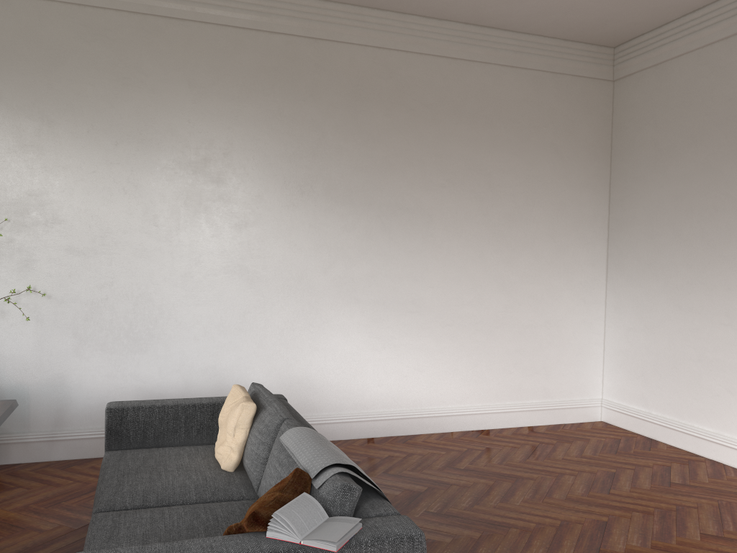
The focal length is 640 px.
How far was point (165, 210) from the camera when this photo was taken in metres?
5.37

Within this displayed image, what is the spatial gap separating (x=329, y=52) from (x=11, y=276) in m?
3.28

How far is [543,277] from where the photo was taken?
663 cm

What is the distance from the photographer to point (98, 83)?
5156 millimetres

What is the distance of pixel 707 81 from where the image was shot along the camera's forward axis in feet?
18.6

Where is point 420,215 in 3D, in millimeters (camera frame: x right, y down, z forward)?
(502, -720, 6145)

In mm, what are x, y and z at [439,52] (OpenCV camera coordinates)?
(679, -2281, 6112)

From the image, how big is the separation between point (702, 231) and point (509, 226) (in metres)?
1.74

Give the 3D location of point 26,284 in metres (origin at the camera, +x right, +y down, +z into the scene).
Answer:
(-2.70, -0.04, 5.05)

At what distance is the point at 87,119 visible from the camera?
16.9 ft

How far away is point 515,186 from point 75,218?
4.11 m

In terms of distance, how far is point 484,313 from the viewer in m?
6.42

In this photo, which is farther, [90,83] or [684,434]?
[684,434]

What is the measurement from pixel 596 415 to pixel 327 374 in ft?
10.1

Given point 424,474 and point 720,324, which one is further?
point 720,324

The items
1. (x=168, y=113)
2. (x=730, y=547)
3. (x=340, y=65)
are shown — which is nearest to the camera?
(x=730, y=547)

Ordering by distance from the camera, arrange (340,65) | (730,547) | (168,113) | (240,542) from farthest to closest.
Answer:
(340,65) → (168,113) → (730,547) → (240,542)

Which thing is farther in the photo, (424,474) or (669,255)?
(669,255)

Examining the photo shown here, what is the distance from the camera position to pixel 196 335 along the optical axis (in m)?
5.50

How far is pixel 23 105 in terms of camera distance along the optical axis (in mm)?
4988

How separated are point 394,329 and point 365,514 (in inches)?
143

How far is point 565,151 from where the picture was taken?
21.8ft

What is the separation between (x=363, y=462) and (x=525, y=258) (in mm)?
2720
